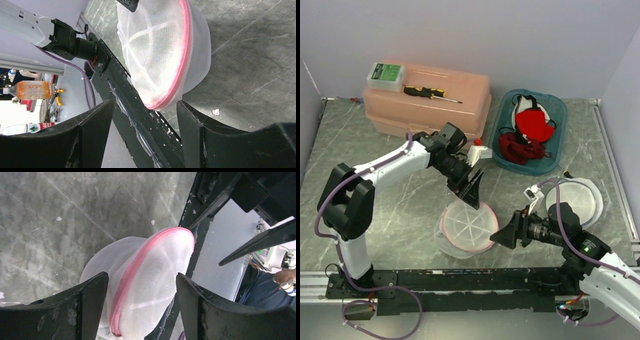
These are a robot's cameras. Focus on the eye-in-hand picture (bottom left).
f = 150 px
Operator: Give the straight-line distance between the bag located at (146, 277) and the tool tip. [cm] Reply in plain English.
Robot: Looks like 0.6 cm.
